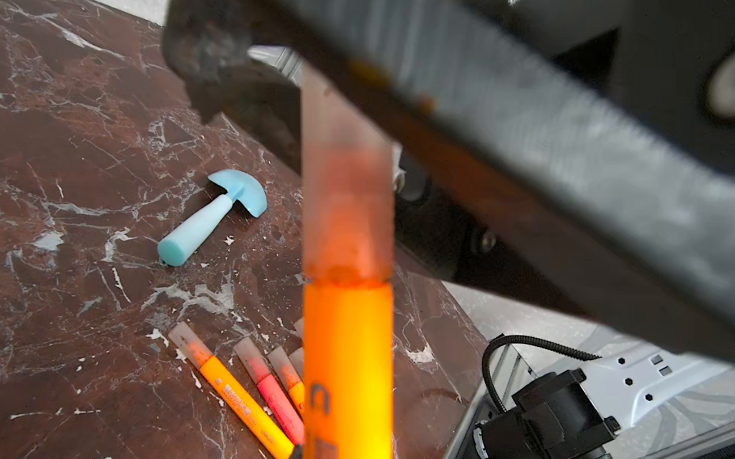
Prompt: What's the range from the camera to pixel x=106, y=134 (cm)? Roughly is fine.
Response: About 38 centimetres.

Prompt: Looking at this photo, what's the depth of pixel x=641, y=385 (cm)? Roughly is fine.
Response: About 35 centimetres.

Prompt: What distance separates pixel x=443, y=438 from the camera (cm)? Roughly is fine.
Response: Its depth is about 43 centimetres.

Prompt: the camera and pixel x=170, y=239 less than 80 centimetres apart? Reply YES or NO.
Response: YES

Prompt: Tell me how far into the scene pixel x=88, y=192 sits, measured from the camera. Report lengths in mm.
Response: 322 millimetres or so.

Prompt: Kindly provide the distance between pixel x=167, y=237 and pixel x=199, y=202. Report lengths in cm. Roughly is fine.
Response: Roughly 9 centimetres in a straight line.

